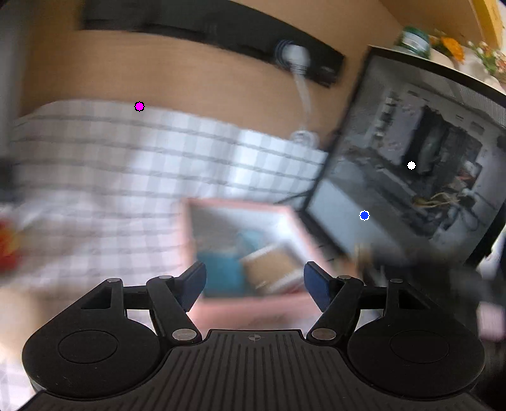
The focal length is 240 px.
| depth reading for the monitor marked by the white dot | 0.295 meters |
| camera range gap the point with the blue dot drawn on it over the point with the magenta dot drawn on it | 0.062 meters |
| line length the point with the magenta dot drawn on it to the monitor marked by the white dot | 0.427 meters |
